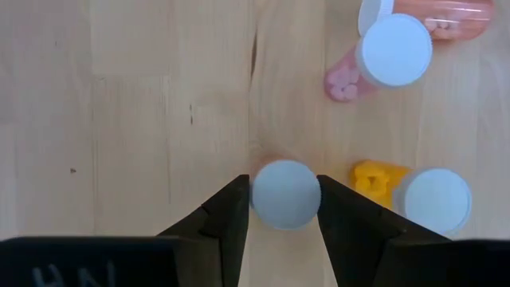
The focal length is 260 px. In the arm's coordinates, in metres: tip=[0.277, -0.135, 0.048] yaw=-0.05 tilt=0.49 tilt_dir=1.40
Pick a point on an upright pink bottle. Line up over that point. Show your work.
Upright pink bottle: at (284, 194)
Going straight down, the gripper lands at: (281, 191)
Offset right in the picture ≈ 0.000 m
Offset up in the picture ≈ 0.000 m
Picture right, in the arm's axes = (cos(yaw), sin(yaw)) = (cos(-0.05), sin(-0.05)) = (0.999, -0.050)
Picture up, in the arm's axes = (-sin(yaw), cos(yaw)) = (0.050, 0.999)
Move = offset right × picture right + offset up × picture up = 0.000 × (0.999, -0.050) + 0.000 × (0.050, 0.999) = (0.000, 0.000) m
Target = tip + move = (0.277, -0.135) + (0.000, 0.000) = (0.277, -0.135) m
Distance to move = √(0.000² + 0.000²) = 0.000 m
Lined up before the move (within 0.02 m)? 0.000 < 0.02, so yes
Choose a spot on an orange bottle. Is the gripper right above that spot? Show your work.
Orange bottle: at (435, 202)
Going straight down, the gripper lands at: (281, 191)
Offset right in the picture ≈ 0.059 m
Offset up in the picture ≈ -0.004 m
Picture right, in the arm's axes = (cos(yaw), sin(yaw)) = (cos(-0.05), sin(-0.05)) = (0.999, -0.050)
Picture up, in the arm's axes = (-sin(yaw), cos(yaw)) = (0.050, 0.999)
Move = offset right × picture right + offset up × picture up = 0.059 × (0.999, -0.050) + (-0.004) × (0.050, 0.999) = (0.059, -0.007) m
Target = tip + move = (0.277, -0.135) + (0.059, -0.007) = (0.336, -0.142) m
Distance to move = √(0.059² + (-0.007)²) = 0.059 m
Lined up (within 0.02 m)? 0.059 ≥ 0.02, so no
